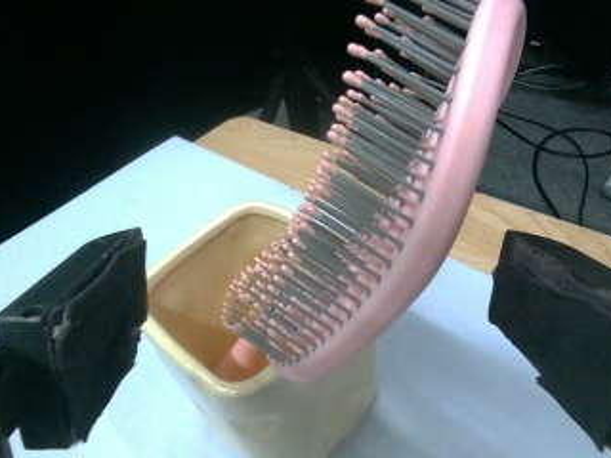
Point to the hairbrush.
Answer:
(417, 191)

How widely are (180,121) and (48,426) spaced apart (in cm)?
123.9

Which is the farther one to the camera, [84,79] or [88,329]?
[84,79]

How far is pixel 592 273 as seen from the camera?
74 millimetres

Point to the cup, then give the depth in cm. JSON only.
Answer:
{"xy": [293, 405], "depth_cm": 15.0}

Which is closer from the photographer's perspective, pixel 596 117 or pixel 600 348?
pixel 600 348

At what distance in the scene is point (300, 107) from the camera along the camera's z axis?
1419mm

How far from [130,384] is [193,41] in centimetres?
109.9

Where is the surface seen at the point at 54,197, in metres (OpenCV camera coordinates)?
(-0.636, -0.080, 1.004)

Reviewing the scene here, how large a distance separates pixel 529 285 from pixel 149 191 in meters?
0.389

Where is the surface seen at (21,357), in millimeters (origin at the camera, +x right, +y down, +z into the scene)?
(-41, 19, 57)

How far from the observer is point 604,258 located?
305 millimetres

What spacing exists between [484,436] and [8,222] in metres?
1.091

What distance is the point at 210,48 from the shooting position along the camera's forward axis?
1.191 metres

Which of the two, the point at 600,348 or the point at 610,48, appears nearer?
the point at 600,348

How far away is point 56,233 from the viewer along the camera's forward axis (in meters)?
0.385

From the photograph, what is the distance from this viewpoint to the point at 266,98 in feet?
4.523

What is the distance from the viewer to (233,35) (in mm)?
1232

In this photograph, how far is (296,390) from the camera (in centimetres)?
14.7
